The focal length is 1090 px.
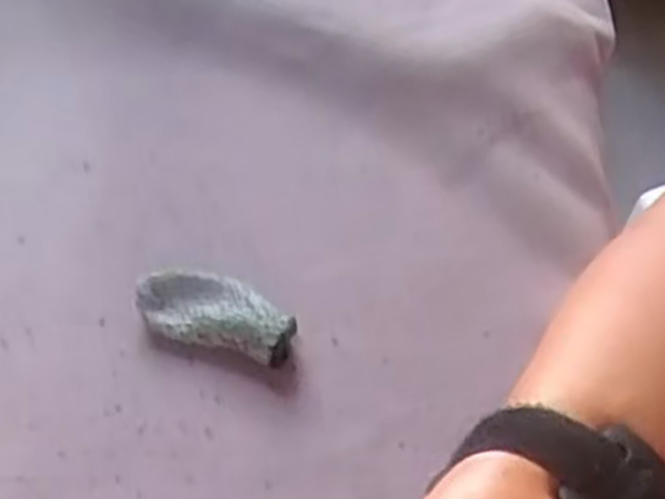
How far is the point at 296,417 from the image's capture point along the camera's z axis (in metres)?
0.365

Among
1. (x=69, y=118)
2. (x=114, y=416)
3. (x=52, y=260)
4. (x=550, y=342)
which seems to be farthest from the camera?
(x=69, y=118)

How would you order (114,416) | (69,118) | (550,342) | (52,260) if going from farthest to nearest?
(69,118), (52,260), (114,416), (550,342)

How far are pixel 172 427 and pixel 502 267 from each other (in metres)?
0.144

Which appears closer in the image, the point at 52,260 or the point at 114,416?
the point at 114,416

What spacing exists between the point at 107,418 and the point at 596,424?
0.531 feet

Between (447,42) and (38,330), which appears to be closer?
(38,330)

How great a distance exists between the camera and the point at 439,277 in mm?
416

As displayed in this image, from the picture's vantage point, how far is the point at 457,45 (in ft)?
1.549

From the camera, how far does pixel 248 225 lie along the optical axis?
0.423 meters

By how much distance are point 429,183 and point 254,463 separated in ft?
0.488

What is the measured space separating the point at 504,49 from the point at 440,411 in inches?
6.76

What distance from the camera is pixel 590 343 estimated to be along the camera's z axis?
0.315 meters

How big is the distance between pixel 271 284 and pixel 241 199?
4.7cm

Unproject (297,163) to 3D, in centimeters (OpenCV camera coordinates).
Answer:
(-1.4, -3.5, 44.7)

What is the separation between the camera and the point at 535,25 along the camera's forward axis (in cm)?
49.6

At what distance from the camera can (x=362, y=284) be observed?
1.349 ft

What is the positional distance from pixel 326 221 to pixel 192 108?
83mm

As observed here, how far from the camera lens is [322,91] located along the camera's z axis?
47.1 centimetres

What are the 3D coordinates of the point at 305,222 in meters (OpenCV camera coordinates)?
(-0.011, -0.010, 0.428)

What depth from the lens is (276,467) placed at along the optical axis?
352mm

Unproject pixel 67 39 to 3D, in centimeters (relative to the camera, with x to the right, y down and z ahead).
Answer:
(-11.4, -8.9, 47.4)

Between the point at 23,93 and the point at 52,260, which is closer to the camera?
the point at 52,260
